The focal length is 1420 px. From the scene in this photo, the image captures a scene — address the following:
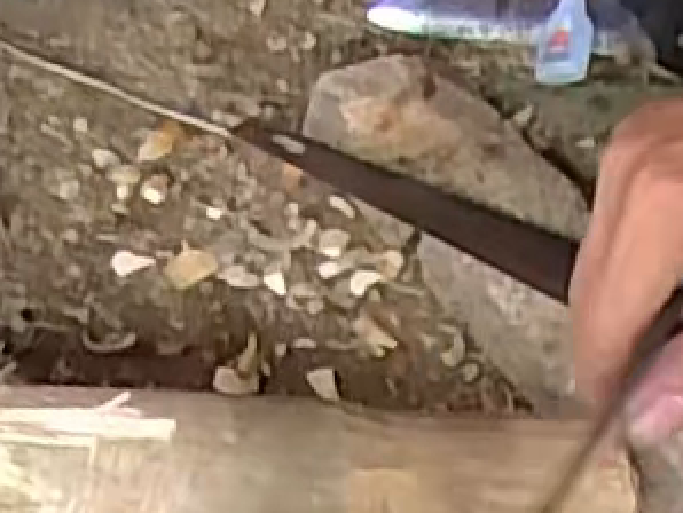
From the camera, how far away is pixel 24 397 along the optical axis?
0.59 metres

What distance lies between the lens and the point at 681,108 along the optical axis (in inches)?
16.71

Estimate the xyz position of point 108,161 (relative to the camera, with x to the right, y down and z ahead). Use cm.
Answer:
(-12.7, -5.2, 77.2)

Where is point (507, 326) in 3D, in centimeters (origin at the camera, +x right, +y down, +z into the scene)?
(8.1, 3.4, 70.9)

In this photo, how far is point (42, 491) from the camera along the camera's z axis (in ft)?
1.88

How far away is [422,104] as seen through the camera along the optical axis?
0.78m

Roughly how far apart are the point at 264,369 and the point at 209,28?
0.25m

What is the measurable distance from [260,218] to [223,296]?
0.06 metres

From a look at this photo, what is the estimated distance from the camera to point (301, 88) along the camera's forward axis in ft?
2.77

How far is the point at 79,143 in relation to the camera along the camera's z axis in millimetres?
774

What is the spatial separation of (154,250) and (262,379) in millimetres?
94

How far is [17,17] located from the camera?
828mm

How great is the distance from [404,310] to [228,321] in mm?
94

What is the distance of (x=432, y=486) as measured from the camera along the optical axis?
1.983ft

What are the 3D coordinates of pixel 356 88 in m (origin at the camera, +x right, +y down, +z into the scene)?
(0.008, -0.091, 0.763)

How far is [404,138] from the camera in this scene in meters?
0.77
